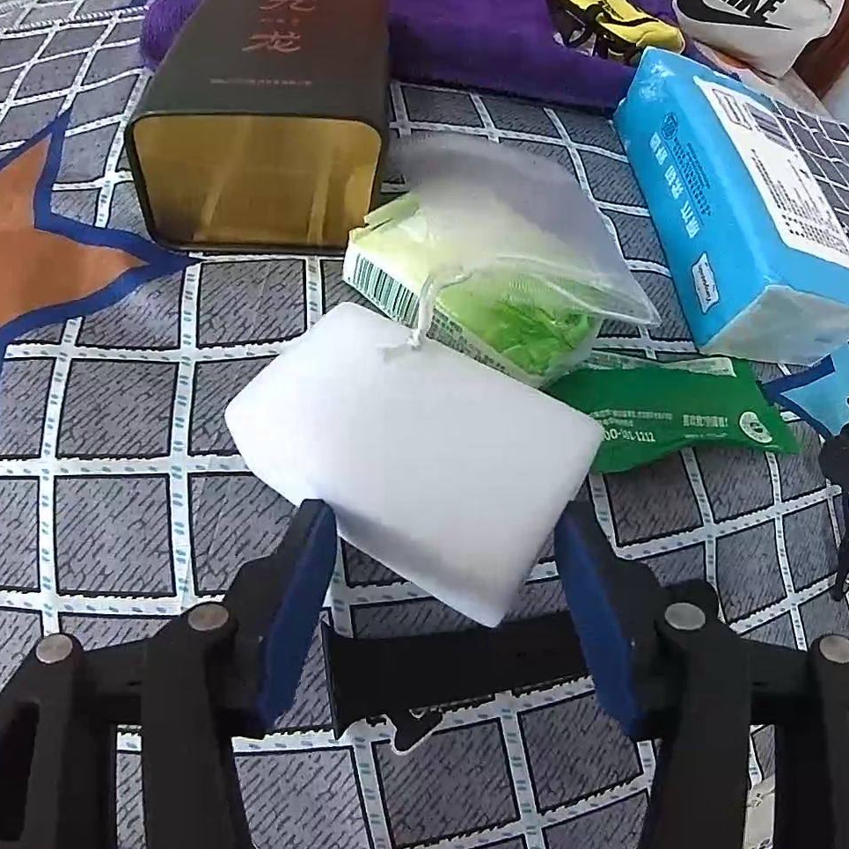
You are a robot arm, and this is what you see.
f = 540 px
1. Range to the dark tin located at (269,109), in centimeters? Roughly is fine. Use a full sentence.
The dark tin located at (269,109) sits 13 cm from the camera.
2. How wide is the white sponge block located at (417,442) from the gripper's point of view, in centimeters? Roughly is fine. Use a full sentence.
The width of the white sponge block located at (417,442) is 5 cm.
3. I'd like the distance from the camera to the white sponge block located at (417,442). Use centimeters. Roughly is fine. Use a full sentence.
The white sponge block located at (417,442) has a depth from the camera of 12 cm.
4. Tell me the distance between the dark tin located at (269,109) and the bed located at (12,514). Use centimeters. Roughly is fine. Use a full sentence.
Measured point to point, the dark tin located at (269,109) and the bed located at (12,514) are 14 cm apart.
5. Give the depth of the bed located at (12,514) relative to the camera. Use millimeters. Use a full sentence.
In this image, the depth of the bed located at (12,514) is roughly 118 mm.
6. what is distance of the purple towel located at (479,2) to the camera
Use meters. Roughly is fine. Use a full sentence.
From the viewpoint of this photo, the purple towel located at (479,2) is 0.31 m away.
